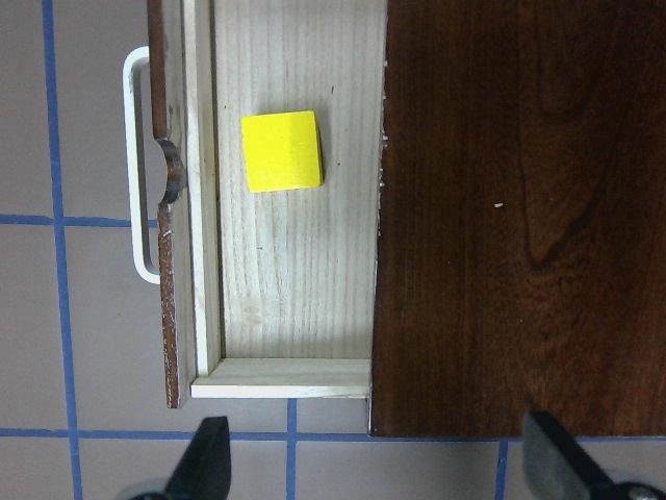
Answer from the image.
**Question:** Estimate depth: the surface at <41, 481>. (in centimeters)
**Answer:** The surface at <41, 481> lies at roughly 54.6 cm from the camera.

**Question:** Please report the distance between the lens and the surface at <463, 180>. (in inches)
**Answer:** From the lens, the surface at <463, 180> is about 11.3 in away.

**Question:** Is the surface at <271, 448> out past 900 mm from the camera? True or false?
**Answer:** False.

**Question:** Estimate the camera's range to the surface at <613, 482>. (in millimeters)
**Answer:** The surface at <613, 482> has a depth from the camera of 111 mm.

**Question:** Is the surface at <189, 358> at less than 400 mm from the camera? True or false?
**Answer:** True.

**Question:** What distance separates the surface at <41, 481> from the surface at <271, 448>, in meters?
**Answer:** In the real scene, the surface at <41, 481> and the surface at <271, 448> are separated by 0.265 m, point to point.

